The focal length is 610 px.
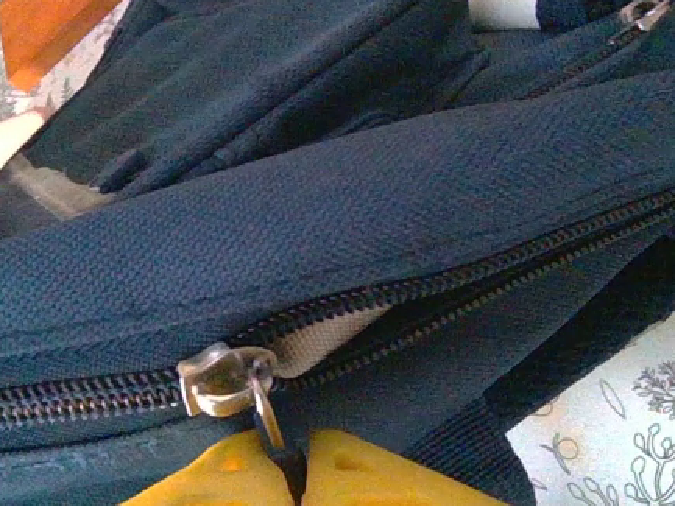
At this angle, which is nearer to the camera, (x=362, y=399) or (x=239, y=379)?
(x=239, y=379)

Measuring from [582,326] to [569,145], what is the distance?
0.10 m

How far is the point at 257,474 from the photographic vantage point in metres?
0.08

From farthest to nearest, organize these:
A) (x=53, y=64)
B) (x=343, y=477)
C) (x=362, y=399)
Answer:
(x=53, y=64) → (x=362, y=399) → (x=343, y=477)

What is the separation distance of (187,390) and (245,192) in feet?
0.09

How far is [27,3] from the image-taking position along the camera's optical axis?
495 millimetres

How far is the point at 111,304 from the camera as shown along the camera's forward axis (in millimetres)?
76

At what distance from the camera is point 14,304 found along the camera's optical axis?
0.247ft

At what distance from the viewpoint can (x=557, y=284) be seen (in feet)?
0.35

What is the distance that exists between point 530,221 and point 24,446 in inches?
3.17

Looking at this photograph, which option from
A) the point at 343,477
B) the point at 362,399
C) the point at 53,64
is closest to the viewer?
the point at 343,477

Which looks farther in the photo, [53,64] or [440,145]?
[53,64]

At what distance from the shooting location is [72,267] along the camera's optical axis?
77 millimetres

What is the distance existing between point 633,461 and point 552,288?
12.9 cm

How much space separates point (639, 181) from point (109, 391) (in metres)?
0.08

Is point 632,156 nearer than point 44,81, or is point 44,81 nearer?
point 632,156

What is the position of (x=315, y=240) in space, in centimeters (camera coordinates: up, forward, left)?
(0.2, 7.9, 0.3)

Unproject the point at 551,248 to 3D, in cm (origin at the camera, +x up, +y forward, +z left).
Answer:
(0.1, 8.9, -3.0)

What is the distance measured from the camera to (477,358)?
11.1 cm

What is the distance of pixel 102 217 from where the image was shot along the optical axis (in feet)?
0.26

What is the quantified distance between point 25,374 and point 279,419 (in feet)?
0.13

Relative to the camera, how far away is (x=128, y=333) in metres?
0.08

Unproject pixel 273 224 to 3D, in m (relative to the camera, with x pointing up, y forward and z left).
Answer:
(0.004, 0.079, 0.008)
